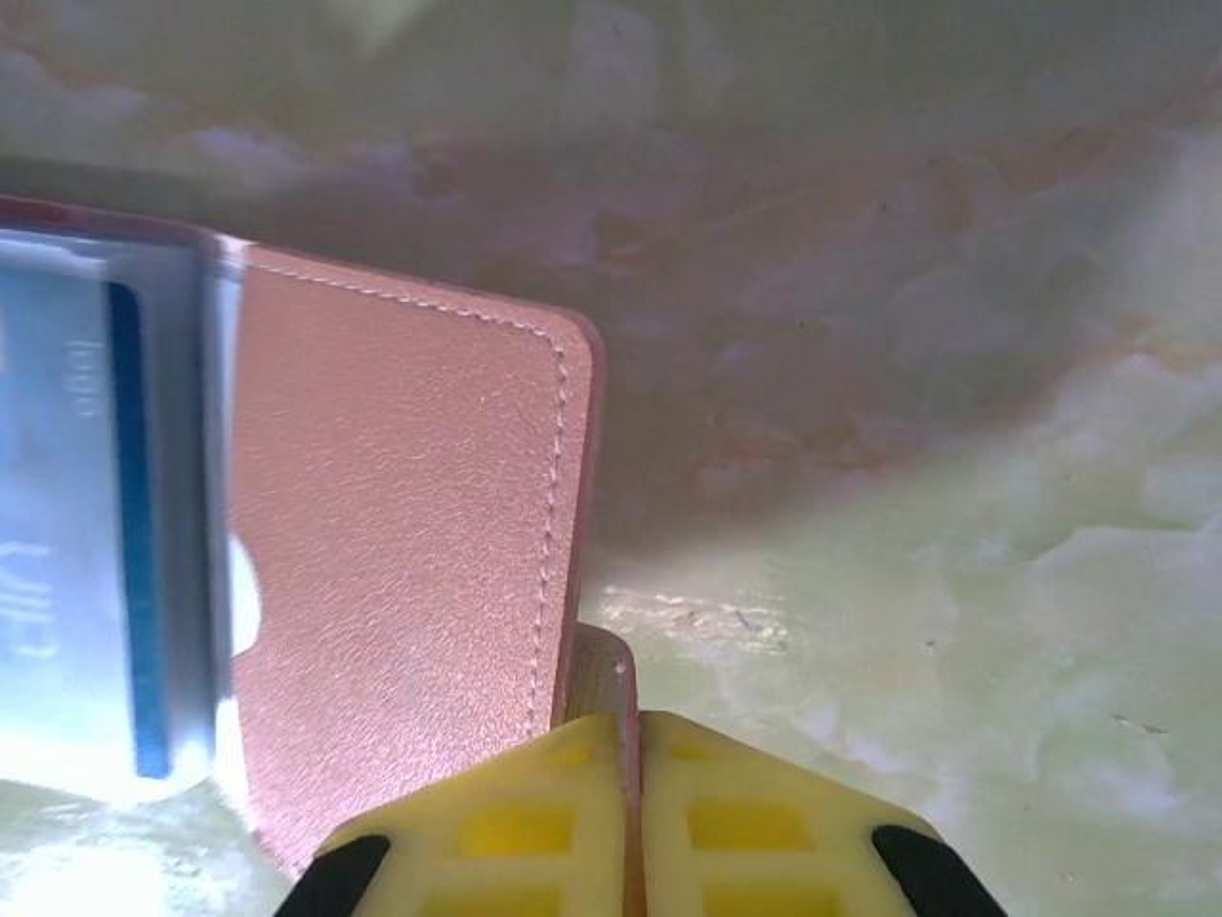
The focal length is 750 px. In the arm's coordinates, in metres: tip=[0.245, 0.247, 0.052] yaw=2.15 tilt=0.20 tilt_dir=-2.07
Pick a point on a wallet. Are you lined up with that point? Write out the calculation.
Wallet: at (340, 491)
Going straight down, the gripper lands at: (649, 608)
Error right in the image ≈ -0.047 m
Error up in the image ≈ 0.026 m
Image right, in the arm's axes = (cos(yaw), sin(yaw)) = (cos(2.15), sin(2.15)) = (-0.547, 0.837)
Image up, in the arm's axes = (-sin(yaw), cos(yaw)) = (-0.837, -0.547)
Move = error right × image right + error up × image up = -0.047 × (-0.547, 0.837) + 0.026 × (-0.837, -0.547) = (0.004, -0.054) m
Target = tip + move = (0.245, 0.247) + (0.004, -0.054) = (0.249, 0.193) m
Length of the move = √(0.004² + (-0.054)²) = 0.054 m
Lined up (within 0.02 m)? 0.054 ≥ 0.02, so no
